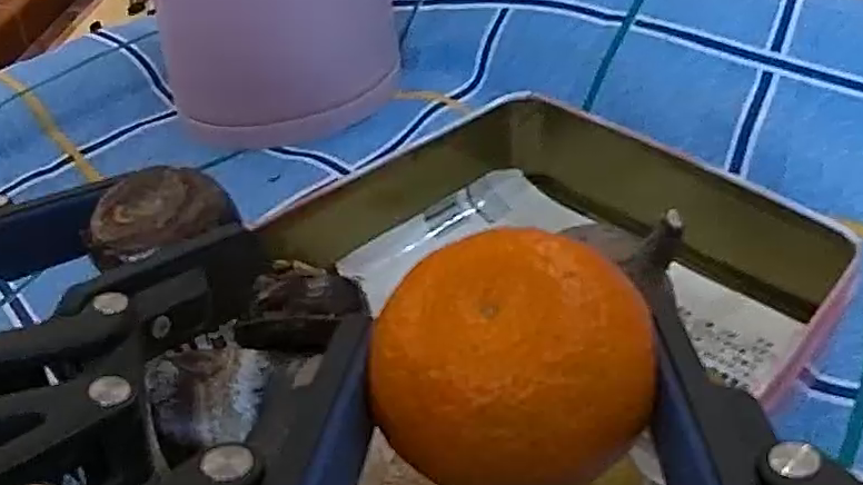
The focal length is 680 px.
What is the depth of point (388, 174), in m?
0.238
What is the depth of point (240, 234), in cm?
15.0
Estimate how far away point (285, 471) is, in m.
0.074
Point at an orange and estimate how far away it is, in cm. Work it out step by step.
Location: (516, 349)
Opposite edges: (369, 367), (655, 367)
Apparent size = 655 - 369 = 286 px
True size ≈ 4.3 cm
Depth = focal length · true size / apparent size = 680 · 4.3 / 286 = 10.2 cm
